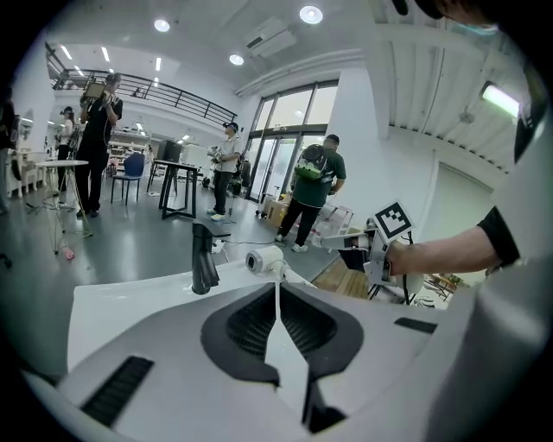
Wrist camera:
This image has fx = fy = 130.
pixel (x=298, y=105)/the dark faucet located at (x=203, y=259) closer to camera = the dark faucet located at (x=203, y=259)
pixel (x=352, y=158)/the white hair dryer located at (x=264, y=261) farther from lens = pixel (x=352, y=158)
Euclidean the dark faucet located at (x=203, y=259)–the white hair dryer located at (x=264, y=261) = 20 centimetres
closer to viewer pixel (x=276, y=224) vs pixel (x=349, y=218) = pixel (x=349, y=218)
